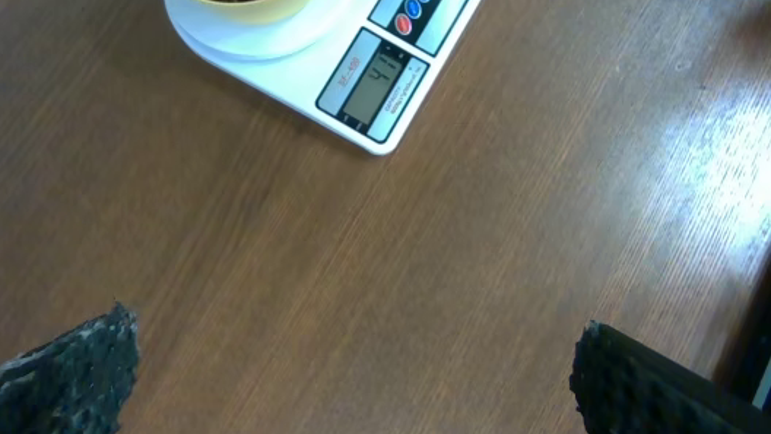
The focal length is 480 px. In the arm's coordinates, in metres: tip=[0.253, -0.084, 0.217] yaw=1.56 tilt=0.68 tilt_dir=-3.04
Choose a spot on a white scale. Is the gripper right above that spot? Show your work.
White scale: pixel (348, 60)
Spot straight below the gripper: (392, 302)
Offset right in the image ≈ -0.029 m
Offset up in the image ≈ 0.164 m
Image right, in the arm's axes = (cos(yaw), sin(yaw)) = (cos(1.56), sin(1.56)) = (0.011, 1.000)
Image up, in the arm's axes = (-sin(yaw), cos(yaw)) = (-1.000, 0.011)
Move = offset right × image right + offset up × image up = -0.029 × (0.011, 1.000) + 0.164 × (-1.000, 0.011) = (-0.164, -0.027) m
Target = tip + move = (0.253, -0.084) + (-0.164, -0.027) = (0.089, -0.111) m
Length of the move = √((-0.164)² + (-0.027)²) = 0.166 m
Lined up (within 0.02 m)? 0.166 ≥ 0.02, so no
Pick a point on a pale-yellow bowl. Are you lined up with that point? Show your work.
Pale-yellow bowl: pixel (250, 10)
Spot straight below the gripper: (392, 302)
Offset right in the image ≈ -0.082 m
Offset up in the image ≈ 0.171 m
Image right, in the arm's axes = (cos(yaw), sin(yaw)) = (cos(1.56), sin(1.56)) = (0.011, 1.000)
Image up, in the arm's axes = (-sin(yaw), cos(yaw)) = (-1.000, 0.011)
Move = offset right × image right + offset up × image up = -0.082 × (0.011, 1.000) + 0.171 × (-1.000, 0.011) = (-0.172, -0.080) m
Target = tip + move = (0.253, -0.084) + (-0.172, -0.080) = (0.081, -0.164) m
Length of the move = √((-0.172)² + (-0.080)²) = 0.190 m
Lined up (within 0.02 m)? 0.190 ≥ 0.02, so no
